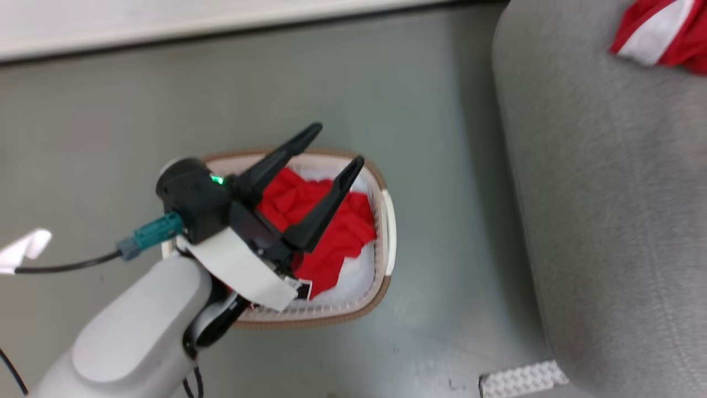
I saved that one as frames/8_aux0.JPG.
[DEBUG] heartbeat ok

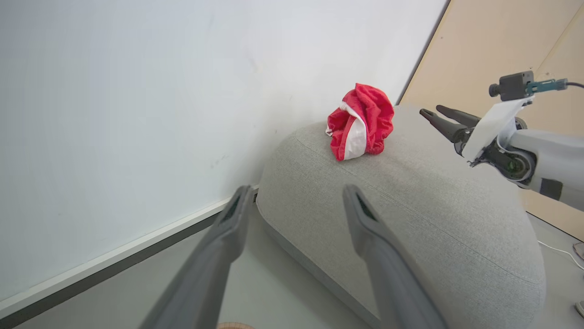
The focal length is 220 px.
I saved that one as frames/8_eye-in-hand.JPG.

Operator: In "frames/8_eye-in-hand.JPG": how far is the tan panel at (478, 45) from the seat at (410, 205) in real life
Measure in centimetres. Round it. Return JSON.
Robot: {"estimate_cm": 150}
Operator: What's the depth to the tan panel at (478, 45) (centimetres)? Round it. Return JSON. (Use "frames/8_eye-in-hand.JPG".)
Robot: {"estimate_cm": 126}
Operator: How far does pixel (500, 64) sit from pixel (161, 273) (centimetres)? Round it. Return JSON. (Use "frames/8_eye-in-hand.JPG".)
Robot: {"estimate_cm": 187}
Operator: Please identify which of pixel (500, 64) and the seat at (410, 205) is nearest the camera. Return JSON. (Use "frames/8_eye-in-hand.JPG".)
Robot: {"estimate": "seat at (410, 205)"}
